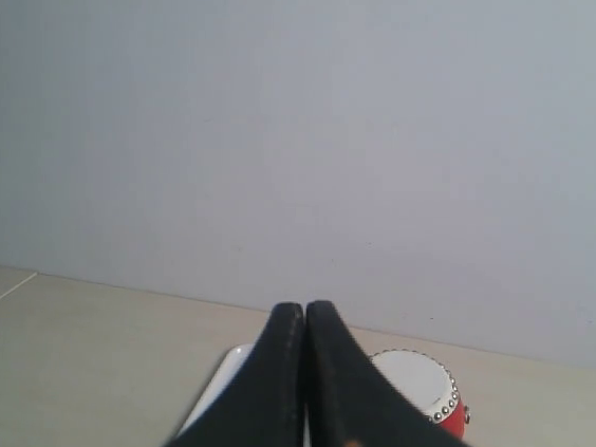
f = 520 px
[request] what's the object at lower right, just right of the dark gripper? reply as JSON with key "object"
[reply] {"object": "toy drum"}
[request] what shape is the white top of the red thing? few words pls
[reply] round, like a disc
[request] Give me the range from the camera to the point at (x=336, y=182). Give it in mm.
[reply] 749
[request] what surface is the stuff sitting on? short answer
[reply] light wooden tabletop
